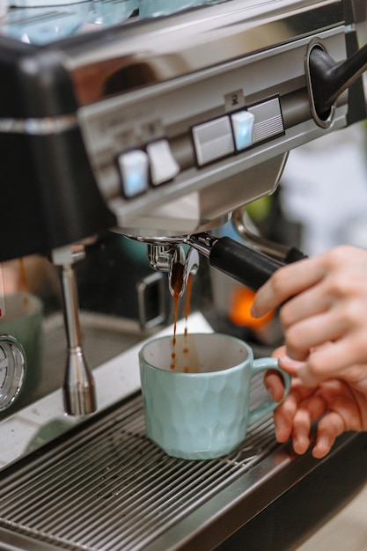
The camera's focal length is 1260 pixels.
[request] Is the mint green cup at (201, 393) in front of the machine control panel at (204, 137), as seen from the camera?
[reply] no
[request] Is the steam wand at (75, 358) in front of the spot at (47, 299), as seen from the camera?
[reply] yes
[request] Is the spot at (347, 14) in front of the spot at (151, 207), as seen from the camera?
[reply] no
